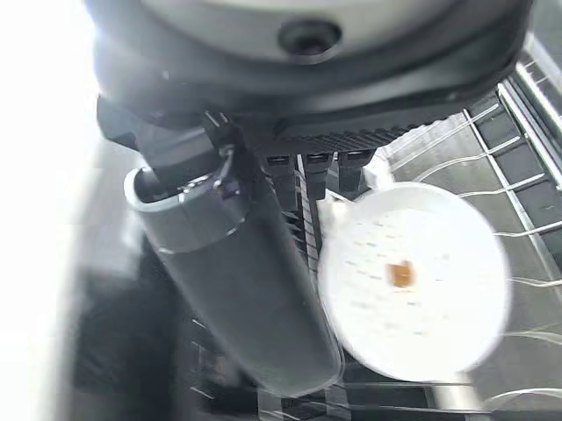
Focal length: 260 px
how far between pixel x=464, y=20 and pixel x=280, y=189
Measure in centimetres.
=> 10.5 centimetres
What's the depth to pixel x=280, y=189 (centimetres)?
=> 14.1 centimetres
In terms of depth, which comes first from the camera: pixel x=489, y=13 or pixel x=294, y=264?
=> Pixel x=489, y=13
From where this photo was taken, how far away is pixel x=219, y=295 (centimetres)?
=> 6.9 centimetres
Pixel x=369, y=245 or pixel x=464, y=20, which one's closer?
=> Pixel x=464, y=20
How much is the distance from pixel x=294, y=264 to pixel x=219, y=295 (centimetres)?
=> 2.2 centimetres
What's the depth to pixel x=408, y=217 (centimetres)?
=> 31.6 centimetres
